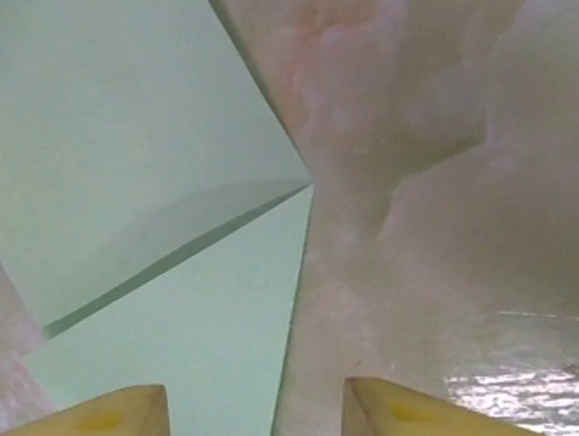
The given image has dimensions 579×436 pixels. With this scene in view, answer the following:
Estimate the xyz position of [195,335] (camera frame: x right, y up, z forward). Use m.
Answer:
(-0.023, -0.028, 0.164)

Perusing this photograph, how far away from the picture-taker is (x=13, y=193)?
201mm

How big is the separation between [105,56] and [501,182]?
9.6 centimetres

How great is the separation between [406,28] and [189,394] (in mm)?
108

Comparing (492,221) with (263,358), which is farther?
(263,358)

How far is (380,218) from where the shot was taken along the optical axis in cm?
12.1

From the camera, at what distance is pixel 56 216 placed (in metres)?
0.189

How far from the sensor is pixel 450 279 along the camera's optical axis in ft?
0.380

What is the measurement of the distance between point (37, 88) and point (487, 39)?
0.124 metres

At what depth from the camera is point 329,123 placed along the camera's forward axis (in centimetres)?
12.1

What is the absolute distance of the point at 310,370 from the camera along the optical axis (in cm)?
14.3

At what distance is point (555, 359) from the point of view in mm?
109

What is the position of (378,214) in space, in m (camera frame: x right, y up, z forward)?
(0.015, 0.001, 0.121)

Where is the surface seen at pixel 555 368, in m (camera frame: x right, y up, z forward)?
(0.040, -0.023, 0.109)

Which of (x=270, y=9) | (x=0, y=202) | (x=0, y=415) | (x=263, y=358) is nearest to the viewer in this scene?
(x=270, y=9)

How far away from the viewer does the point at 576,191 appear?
0.099 metres

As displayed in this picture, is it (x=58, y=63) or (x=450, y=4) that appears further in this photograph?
(x=58, y=63)

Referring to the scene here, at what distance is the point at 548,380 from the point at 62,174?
12.9cm

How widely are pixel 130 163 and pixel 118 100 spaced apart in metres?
0.015

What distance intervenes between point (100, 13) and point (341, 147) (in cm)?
7.0

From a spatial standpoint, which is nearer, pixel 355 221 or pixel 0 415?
pixel 355 221

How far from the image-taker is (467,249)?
0.368ft

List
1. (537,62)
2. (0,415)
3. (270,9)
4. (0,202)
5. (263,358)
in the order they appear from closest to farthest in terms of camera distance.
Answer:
(537,62) → (270,9) → (263,358) → (0,202) → (0,415)
